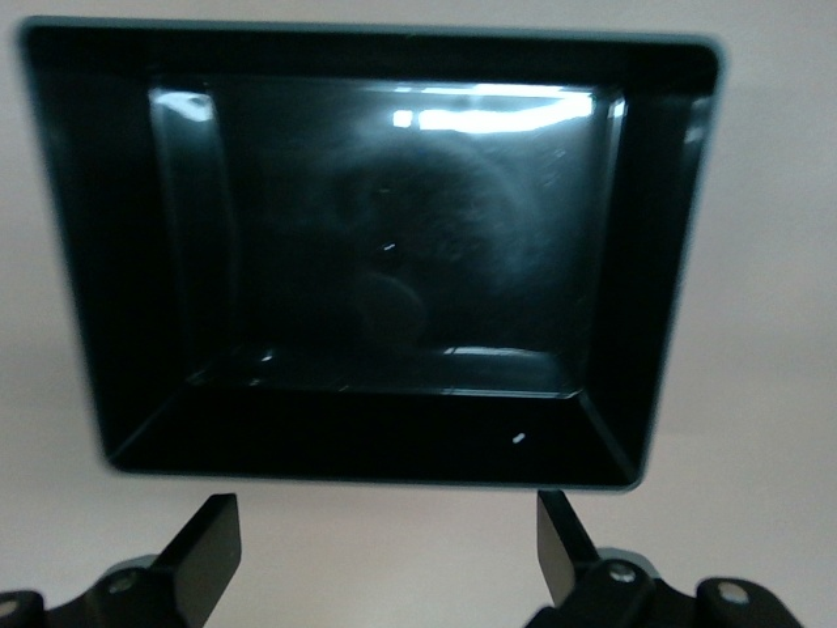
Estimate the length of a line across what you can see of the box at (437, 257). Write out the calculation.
True size ≈ 32.8 cm
Edges: (63, 245), (682, 265)
Apparent size = sqrt((682 - 63)^2 + (265 - 245)^2) = 619 px
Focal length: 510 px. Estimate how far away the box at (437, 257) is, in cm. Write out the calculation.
Depth = focal length * true size / apparent size = 510 * 32.8 / 619 = 27.0 cm
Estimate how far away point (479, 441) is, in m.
0.338
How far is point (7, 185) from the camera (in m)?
0.344
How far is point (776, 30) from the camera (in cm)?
30.1
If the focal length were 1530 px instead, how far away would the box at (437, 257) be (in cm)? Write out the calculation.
Depth = focal length * true size / apparent size = 1530 * 32.8 / 619 = 81.1 cm
